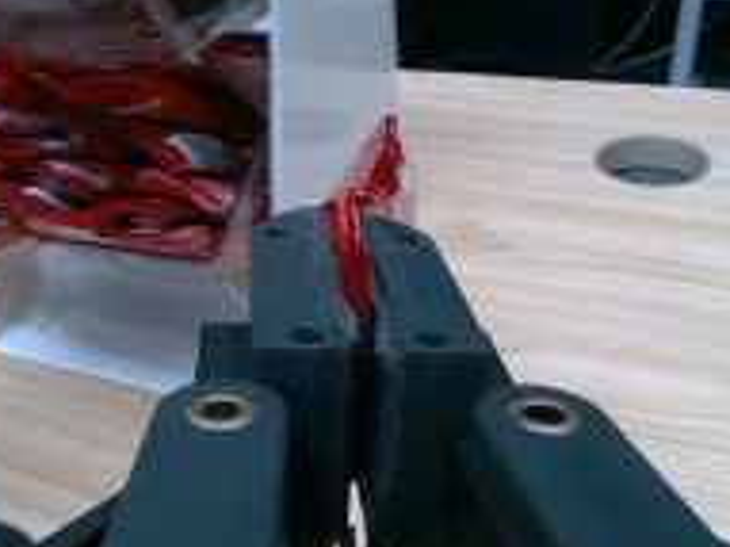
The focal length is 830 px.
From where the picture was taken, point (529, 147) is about 0.430 m away.
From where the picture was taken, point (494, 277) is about 0.343 m away.
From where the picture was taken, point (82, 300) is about 0.344 m away.
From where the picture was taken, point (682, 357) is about 0.298 m away.
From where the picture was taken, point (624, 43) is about 1.950 m away.
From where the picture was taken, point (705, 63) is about 2.060 m away.
